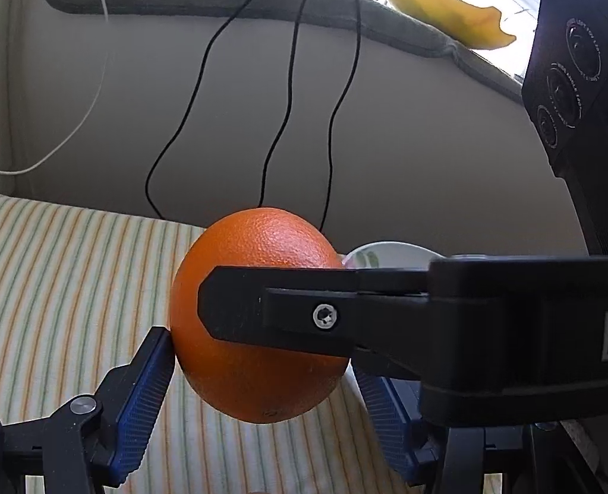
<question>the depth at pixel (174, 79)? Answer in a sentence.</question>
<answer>In camera coordinates, pixel (174, 79) has a depth of 309 mm.</answer>
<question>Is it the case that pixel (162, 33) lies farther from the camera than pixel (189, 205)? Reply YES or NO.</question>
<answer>NO.</answer>
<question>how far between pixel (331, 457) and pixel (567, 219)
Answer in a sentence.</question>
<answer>Between pixel (331, 457) and pixel (567, 219), the distance is 700 mm.</answer>
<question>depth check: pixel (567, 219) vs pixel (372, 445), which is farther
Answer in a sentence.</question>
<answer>Depth comparison of pixel (567, 219) and pixel (372, 445): the farther is pixel (567, 219).</answer>
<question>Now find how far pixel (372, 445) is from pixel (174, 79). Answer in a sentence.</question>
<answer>The direct distance between pixel (174, 79) and pixel (372, 445) works out to 342 mm.</answer>
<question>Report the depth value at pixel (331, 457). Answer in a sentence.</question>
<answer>The range from the camera to pixel (331, 457) is 176 mm.</answer>
